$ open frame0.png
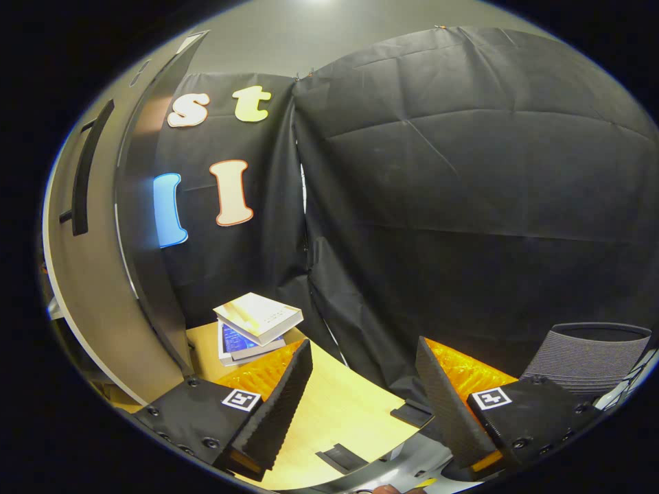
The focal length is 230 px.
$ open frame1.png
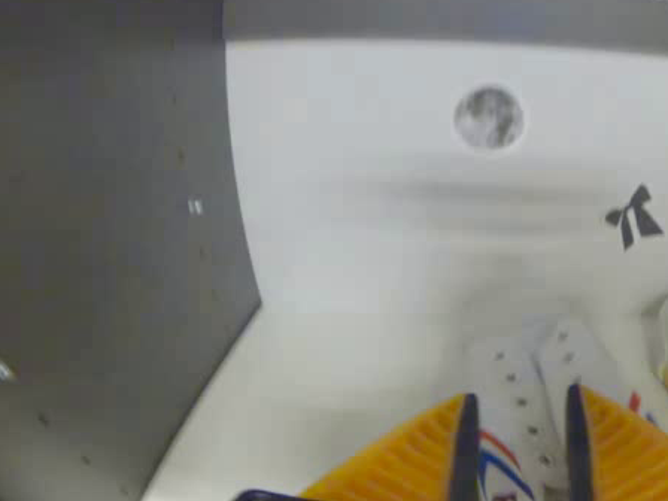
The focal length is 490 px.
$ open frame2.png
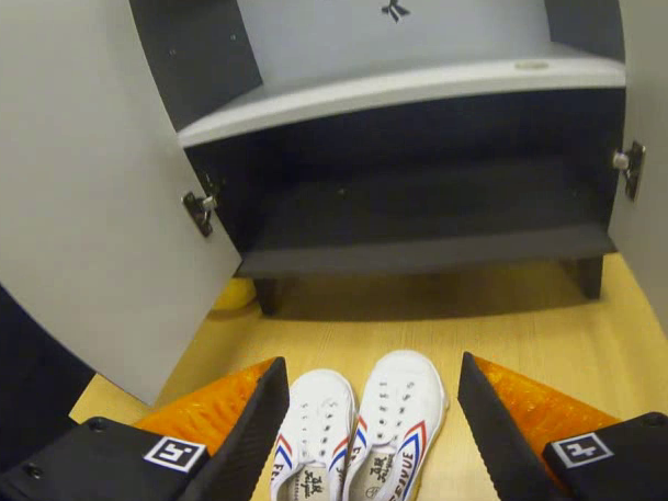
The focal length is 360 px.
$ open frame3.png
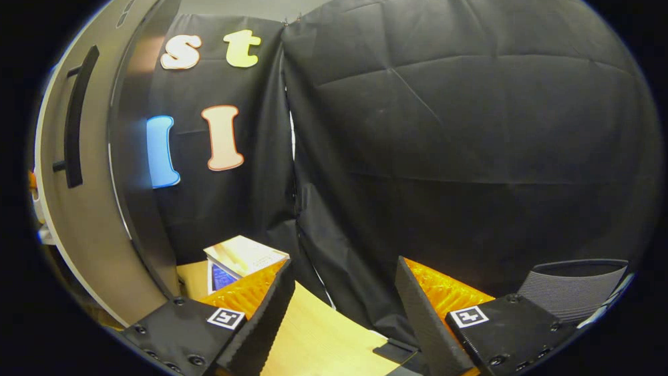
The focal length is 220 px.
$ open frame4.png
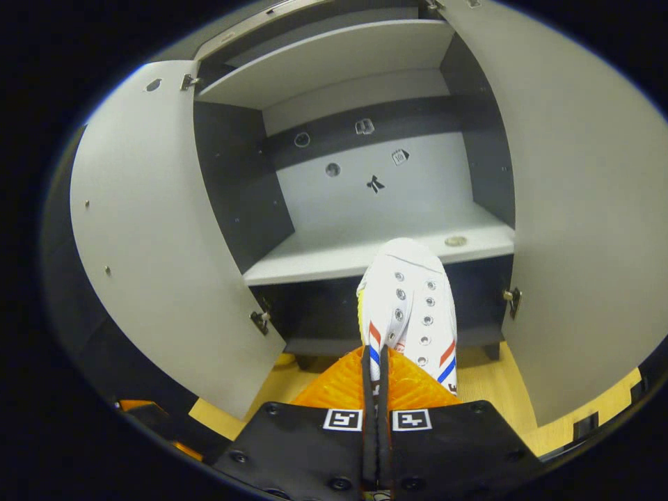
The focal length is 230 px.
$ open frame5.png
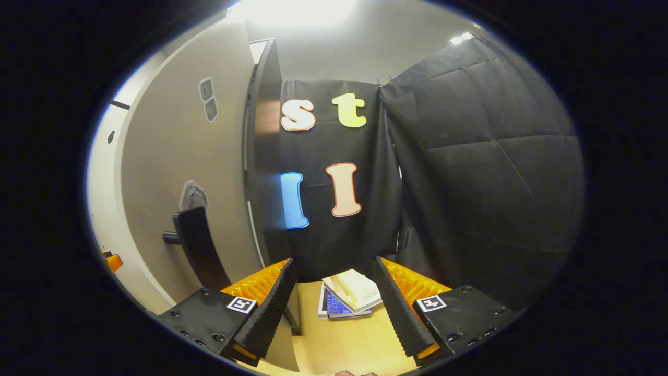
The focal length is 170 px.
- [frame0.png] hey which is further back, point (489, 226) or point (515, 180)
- point (489, 226)
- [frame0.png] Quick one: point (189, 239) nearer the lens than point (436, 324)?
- no
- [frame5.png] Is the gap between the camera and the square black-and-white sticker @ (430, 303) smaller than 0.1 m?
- yes
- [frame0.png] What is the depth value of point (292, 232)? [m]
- 0.991 m
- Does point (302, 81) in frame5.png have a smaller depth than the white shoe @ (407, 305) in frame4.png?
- no
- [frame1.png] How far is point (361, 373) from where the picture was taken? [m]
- 0.325 m
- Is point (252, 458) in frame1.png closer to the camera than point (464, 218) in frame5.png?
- yes
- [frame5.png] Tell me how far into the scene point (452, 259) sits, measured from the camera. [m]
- 0.529 m
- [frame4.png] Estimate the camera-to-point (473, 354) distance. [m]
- 0.373 m
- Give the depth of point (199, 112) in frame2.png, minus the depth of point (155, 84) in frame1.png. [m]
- 0.144 m
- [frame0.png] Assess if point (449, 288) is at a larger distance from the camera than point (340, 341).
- no
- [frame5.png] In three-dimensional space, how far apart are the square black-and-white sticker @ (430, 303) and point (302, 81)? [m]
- 1.112 m
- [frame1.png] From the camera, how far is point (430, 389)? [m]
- 0.298 m
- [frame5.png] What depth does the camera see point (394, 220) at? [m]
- 0.886 m
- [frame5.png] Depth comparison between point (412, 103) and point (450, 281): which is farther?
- point (412, 103)
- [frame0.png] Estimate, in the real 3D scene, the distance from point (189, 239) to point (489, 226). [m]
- 0.970 m
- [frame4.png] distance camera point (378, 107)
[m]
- 0.410 m
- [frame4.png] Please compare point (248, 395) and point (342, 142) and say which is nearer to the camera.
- point (248, 395)
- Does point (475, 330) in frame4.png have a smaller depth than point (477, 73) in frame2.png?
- no
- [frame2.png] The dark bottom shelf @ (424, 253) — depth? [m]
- 0.372 m
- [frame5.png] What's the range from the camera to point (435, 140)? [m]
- 0.565 m
